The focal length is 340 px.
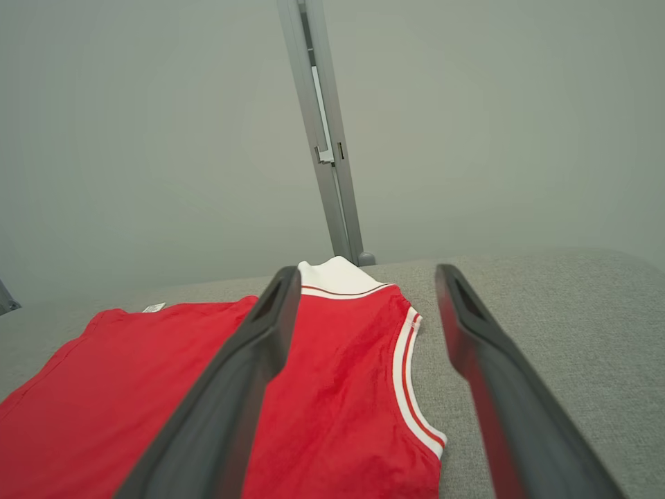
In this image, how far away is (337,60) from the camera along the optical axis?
59.7 cm

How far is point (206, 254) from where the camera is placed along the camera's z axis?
2.541 feet

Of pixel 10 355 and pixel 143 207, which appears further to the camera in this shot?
pixel 143 207

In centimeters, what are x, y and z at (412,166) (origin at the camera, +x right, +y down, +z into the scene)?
(15.7, -16.2, 66.1)

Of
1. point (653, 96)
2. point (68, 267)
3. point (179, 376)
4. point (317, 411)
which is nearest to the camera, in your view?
point (317, 411)

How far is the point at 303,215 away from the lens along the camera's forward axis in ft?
2.403

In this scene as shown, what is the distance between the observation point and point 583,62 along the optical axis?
0.539 metres

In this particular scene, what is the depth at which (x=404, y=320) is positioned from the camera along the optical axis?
344 millimetres

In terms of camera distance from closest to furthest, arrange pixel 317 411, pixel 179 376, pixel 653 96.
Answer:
pixel 317 411 → pixel 179 376 → pixel 653 96

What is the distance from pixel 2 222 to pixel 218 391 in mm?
969

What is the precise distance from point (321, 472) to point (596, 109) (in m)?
0.707

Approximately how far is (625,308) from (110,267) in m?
0.915

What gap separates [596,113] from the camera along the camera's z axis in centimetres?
57.2

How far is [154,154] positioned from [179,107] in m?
0.108

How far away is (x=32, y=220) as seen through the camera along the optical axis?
0.752m

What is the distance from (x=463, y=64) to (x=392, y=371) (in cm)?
53.0

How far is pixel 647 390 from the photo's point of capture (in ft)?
0.762

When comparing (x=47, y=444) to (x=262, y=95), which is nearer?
(x=47, y=444)

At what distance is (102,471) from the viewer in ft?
0.843

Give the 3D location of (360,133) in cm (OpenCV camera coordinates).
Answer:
(5.4, -22.0, 64.8)

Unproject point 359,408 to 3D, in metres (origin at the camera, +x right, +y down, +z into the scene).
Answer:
(0.021, 0.122, 0.265)

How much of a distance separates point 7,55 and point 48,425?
683 mm

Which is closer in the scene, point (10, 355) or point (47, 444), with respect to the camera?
point (47, 444)
